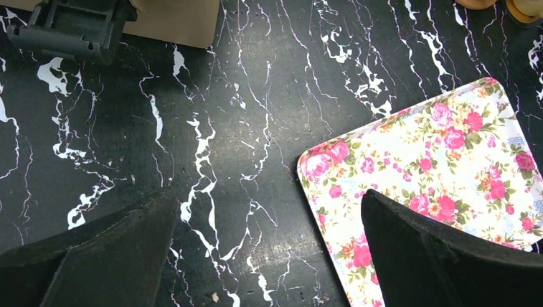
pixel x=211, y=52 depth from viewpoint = 34.9 cm
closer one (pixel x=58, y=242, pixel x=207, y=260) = Pixel x=58, y=242
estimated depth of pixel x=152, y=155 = 32.6 cm
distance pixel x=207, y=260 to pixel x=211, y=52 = 22.6 cm
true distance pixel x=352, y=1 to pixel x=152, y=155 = 30.3 cm
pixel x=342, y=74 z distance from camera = 37.4 cm
